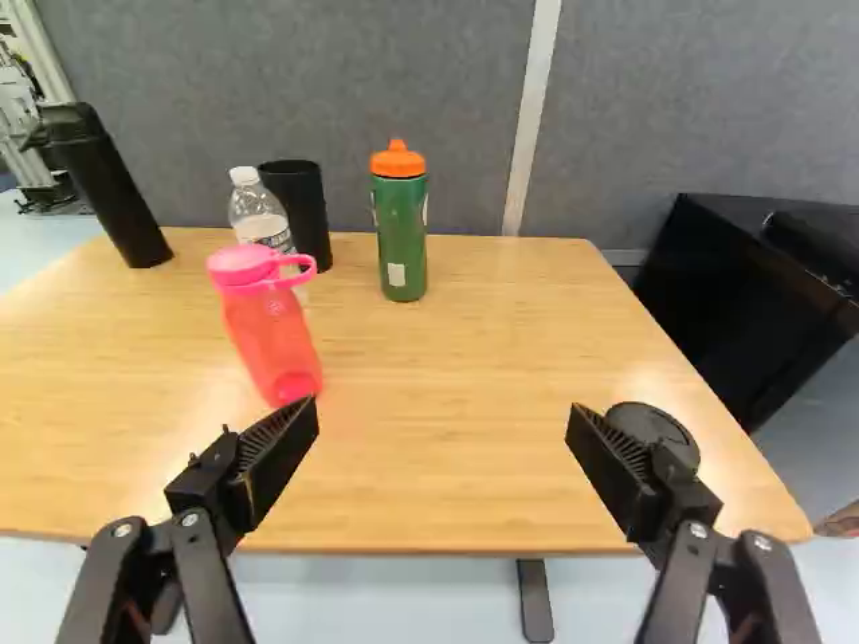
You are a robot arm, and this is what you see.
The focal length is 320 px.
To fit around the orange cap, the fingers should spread 7 centimeters.
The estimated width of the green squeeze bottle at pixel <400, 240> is 7 centimeters.
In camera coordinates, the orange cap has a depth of 39 centimeters.
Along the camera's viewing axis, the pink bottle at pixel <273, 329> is 28 centimeters out.
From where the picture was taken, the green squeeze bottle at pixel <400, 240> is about 44 centimeters away.
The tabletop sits 32 centimeters from the camera.
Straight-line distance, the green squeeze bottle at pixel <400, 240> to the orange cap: 9 centimeters.
